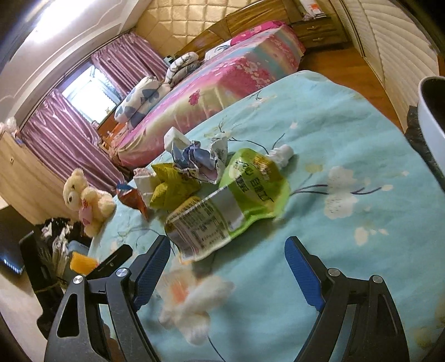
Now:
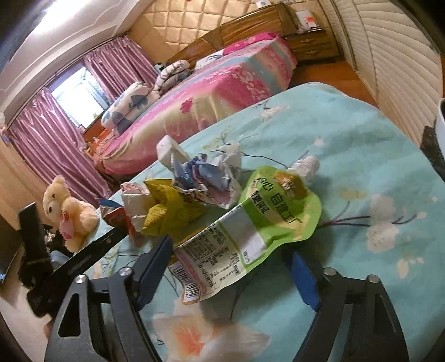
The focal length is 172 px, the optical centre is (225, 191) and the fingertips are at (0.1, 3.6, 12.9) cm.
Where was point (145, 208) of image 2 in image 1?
[153, 187]
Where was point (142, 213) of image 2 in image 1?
[150, 191]
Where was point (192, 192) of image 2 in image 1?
[187, 171]
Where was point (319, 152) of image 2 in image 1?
[292, 134]
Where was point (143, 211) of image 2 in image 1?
[151, 189]
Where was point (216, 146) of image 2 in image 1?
[214, 134]
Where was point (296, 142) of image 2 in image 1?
[276, 126]
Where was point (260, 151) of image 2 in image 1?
[247, 136]
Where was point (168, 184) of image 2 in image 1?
[170, 166]
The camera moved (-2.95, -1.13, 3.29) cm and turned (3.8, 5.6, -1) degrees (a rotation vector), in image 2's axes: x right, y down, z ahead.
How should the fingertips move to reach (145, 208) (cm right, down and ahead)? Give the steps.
Match in image 1: (153, 187)
Lens distortion: small
Without the rotation = (153, 187) rotated by (-3.8, -5.6, 1) degrees = (132, 197)
Disparity in x = 132 - 145 = -13 px
Pixels from centre = 132 - 225 = -93 px
Depth = (focal length · move right - pixels from centre · move ahead) / disparity = (172 · (-2.95) - (-93) · 3.29) / (-13) = (-507.4 - (-305.97)) / (-13) = -201.43 / (-13) = 15.5 cm
Right of the camera ≈ -7.8 cm
Down from the camera ≈ 1.7 cm
Offset = (right, down, depth) - fingertips = (-7.8, 1.7, 15.5) - (0.1, 3.6, 12.9) = (-7.9, -1.9, 2.6) cm
Would the fingertips close on that exact spot? no
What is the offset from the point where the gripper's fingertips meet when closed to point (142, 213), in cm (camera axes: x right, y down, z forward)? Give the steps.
Match in image 1: (150, 191)
Lens distortion: too large to triangulate
Depth ≈ 16.2 cm
Right of the camera ≈ -8.6 cm
Down from the camera ≈ 2.3 cm
Offset = (right, down, depth) - fingertips = (-8.6, 2.3, 16.2) - (0.1, 3.6, 12.9) = (-8.7, -1.3, 3.3) cm
Would the fingertips close on that exact spot? no
